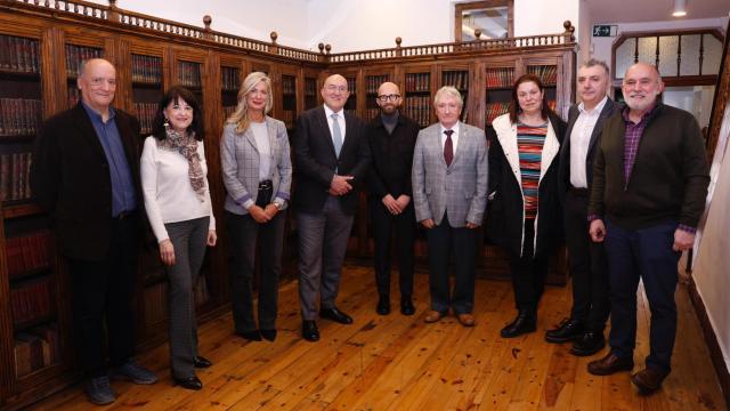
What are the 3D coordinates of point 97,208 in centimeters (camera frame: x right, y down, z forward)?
(-136, 1, 280)

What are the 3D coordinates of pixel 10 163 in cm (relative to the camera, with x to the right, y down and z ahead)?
(-188, -22, 291)

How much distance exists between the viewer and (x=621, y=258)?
301 cm

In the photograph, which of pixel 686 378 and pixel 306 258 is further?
pixel 306 258

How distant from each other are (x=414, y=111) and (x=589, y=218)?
9.18 ft

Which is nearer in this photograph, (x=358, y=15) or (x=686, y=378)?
(x=686, y=378)

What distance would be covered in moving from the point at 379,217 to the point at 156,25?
2081 mm

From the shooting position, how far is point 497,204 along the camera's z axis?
375 cm

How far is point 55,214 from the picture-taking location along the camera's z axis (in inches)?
109

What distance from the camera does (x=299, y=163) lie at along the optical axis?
382 cm

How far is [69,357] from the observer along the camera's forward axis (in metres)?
3.15

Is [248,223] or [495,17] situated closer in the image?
[248,223]

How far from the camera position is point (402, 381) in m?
3.11

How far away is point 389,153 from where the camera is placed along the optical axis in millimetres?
4074

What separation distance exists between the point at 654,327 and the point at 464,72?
322 centimetres

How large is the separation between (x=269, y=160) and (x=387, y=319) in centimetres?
152

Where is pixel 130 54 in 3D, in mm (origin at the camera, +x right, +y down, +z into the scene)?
(-1514, -976, 3547)

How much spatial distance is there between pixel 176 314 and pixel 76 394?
0.69m

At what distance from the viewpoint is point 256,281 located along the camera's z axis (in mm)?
4871

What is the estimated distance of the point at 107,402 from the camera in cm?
289

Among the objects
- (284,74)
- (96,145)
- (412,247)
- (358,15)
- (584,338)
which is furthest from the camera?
(358,15)

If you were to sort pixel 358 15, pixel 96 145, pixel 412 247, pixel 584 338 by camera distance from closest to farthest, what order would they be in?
pixel 96 145 < pixel 584 338 < pixel 412 247 < pixel 358 15

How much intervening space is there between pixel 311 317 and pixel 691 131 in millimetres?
2542
